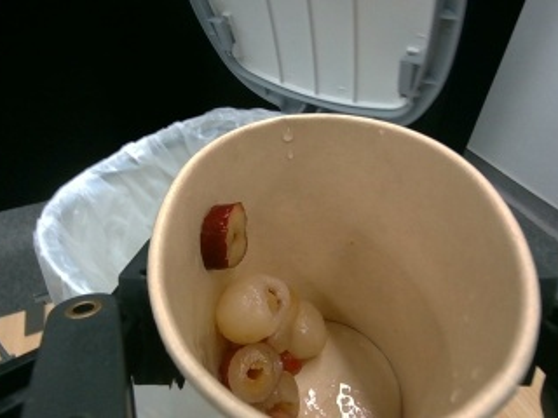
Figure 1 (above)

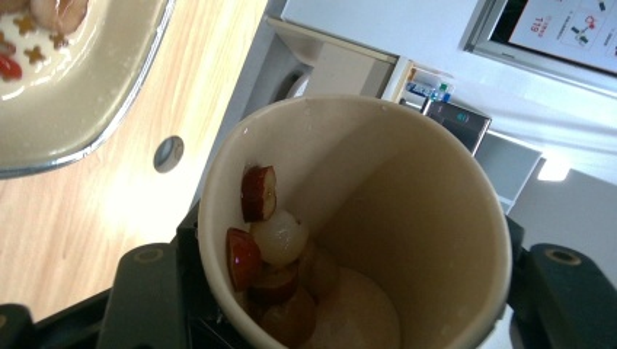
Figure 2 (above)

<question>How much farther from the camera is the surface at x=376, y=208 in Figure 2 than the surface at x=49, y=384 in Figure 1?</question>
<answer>80 mm</answer>
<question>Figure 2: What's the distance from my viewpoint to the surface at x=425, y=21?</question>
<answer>1308 mm</answer>
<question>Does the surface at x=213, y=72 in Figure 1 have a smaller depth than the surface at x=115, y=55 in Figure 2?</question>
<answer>no</answer>
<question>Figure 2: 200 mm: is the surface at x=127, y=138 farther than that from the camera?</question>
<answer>yes</answer>
